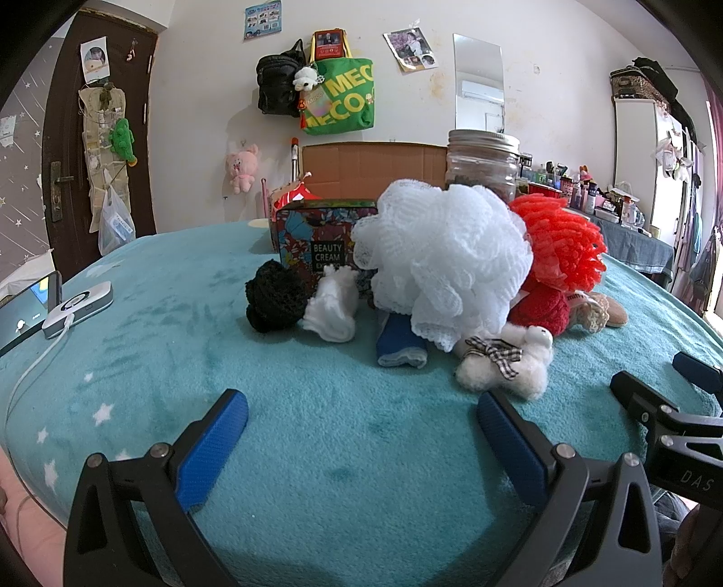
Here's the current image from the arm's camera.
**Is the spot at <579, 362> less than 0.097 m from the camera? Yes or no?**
No.

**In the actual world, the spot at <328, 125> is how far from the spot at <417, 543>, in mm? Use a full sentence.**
Measured point to point, the spot at <328, 125> and the spot at <417, 543> are 1313 mm apart.

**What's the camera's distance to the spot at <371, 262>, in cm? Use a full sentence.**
The spot at <371, 262> is at a depth of 12.9 cm.

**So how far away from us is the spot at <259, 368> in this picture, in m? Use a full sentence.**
The camera is separated from the spot at <259, 368> by 0.132 m.

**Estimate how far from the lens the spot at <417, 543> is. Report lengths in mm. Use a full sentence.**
The spot at <417, 543> is at a depth of 60 mm.

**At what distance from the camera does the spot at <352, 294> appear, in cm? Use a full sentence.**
Seen from the camera, the spot at <352, 294> lies at a depth of 15.7 cm.

